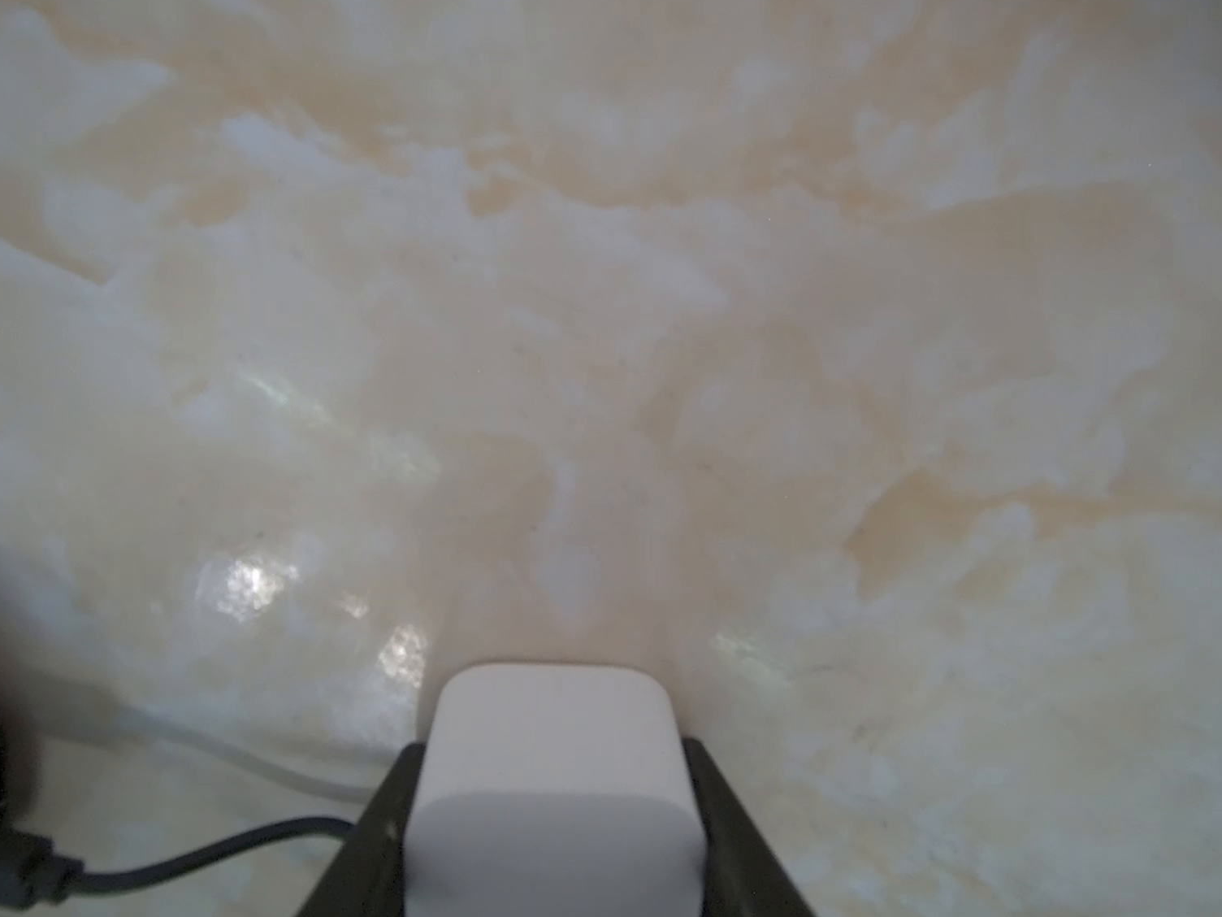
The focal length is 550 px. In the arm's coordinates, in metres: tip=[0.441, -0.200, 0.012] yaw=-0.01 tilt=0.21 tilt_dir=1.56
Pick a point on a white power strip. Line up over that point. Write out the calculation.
White power strip: at (556, 799)
Where the gripper would land: (555, 773)
Error right in the picture ≈ 0.001 m
Error up in the picture ≈ 0.017 m, ignoring height (the point only appears below the landing spot because of the viewpoint)
Picture right, in the arm's axes = (cos(yaw), sin(yaw)) = (cos(-0.01), sin(-0.01)) = (1.000, -0.010)
Picture up, in the arm's axes = (-sin(yaw), cos(yaw)) = (0.010, 1.000)
Move = error right × picture right + error up × picture up = 0.001 × (1.000, -0.010) + 0.017 × (0.010, 1.000) = (0.001, 0.017) m
Target = tip + move = (0.441, -0.200) + (0.001, 0.017) = (0.442, -0.183) m
Distance to move = √(0.001² + 0.017²) = 0.017 m
Lined up before moving (within 0.02 m)? 0.017 < 0.02, so yes
